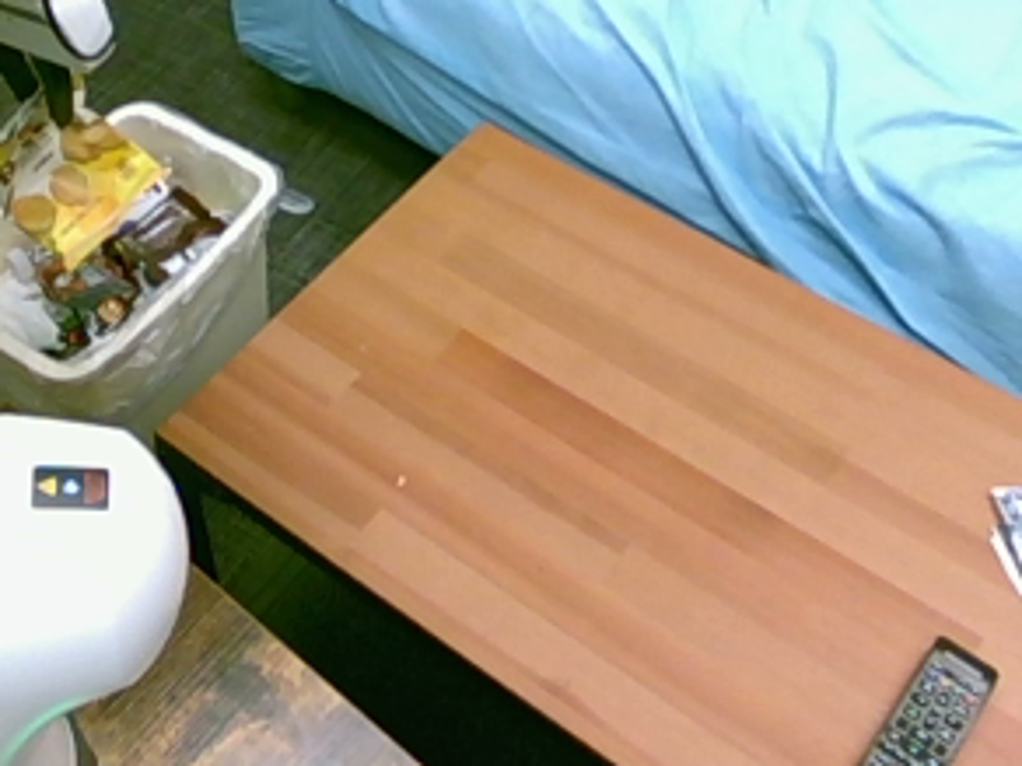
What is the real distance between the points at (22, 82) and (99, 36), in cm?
13.7
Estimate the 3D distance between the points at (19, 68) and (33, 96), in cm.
3.5
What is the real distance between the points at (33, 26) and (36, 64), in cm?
6.2
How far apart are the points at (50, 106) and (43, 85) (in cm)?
2.5
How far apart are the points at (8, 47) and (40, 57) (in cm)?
4.0
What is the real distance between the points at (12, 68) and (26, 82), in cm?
1.9
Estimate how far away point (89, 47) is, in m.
1.09
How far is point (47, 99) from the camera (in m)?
1.19
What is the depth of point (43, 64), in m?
1.16
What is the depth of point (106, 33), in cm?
110.1
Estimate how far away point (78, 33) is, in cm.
107.7
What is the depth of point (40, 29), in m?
1.10
